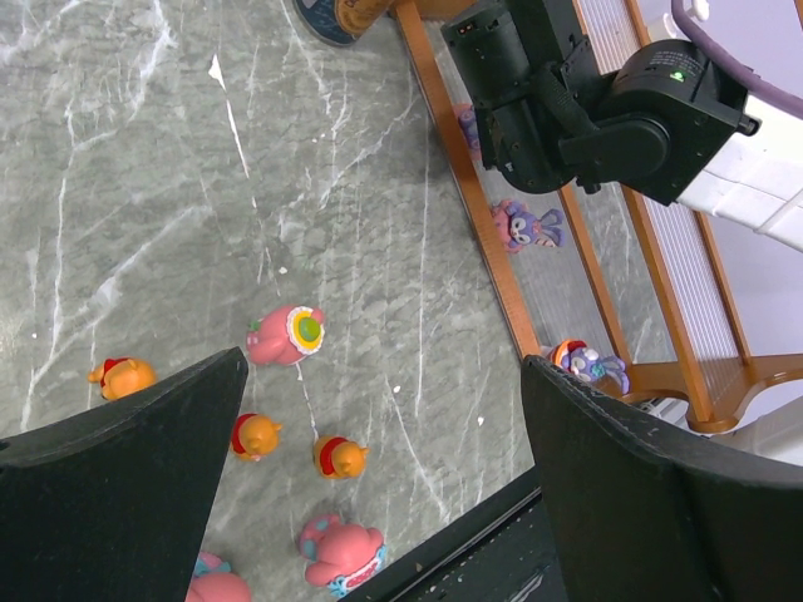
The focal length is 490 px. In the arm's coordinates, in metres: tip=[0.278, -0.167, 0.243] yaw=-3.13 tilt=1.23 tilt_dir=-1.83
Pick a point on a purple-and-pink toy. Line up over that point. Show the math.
Purple-and-pink toy: pixel (520, 228)
Spot straight below the gripper: (184, 398)
Offset right in the picture: about 0.296 m
Offset up in the picture: about 0.186 m
Picture right, in the arm's axes = (cos(yaw), sin(yaw)) = (cos(-3.13), sin(-3.13)) = (-1.000, -0.012)
Picture up, in the arm's axes = (-sin(yaw), cos(yaw)) = (0.012, -1.000)
Move = offset right * picture right + offset up * picture up = 0.296 * (-1.000, -0.012) + 0.186 * (0.012, -1.000) = (-0.294, -0.190) m
Goal = tip + move = (0.278, -0.167) + (-0.294, -0.190) = (-0.016, -0.357) m
Distance to move = sqrt((-0.294)^2 + (-0.190)^2) = 0.350 m
Lined up before moving (within 0.02 m)? 0.350 >= 0.02, so no
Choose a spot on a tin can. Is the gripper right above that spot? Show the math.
Tin can: pixel (339, 21)
Spot straight below the gripper: (184, 398)
Offset right in the picture: about 0.077 m
Offset up in the picture: about 0.319 m
Picture right, in the arm's axes = (cos(yaw), sin(yaw)) = (cos(-3.13), sin(-3.13)) = (-1.000, -0.012)
Picture up, in the arm's axes = (-sin(yaw), cos(yaw)) = (0.012, -1.000)
Move = offset right * picture right + offset up * picture up = 0.077 * (-1.000, -0.012) + 0.319 * (0.012, -1.000) = (-0.073, -0.320) m
Goal = tip + move = (0.278, -0.167) + (-0.073, -0.320) = (0.205, -0.487) m
Distance to move = sqrt((-0.073)^2 + (-0.320)^2) = 0.328 m
Lined up (within 0.02 m)? 0.328 >= 0.02, so no
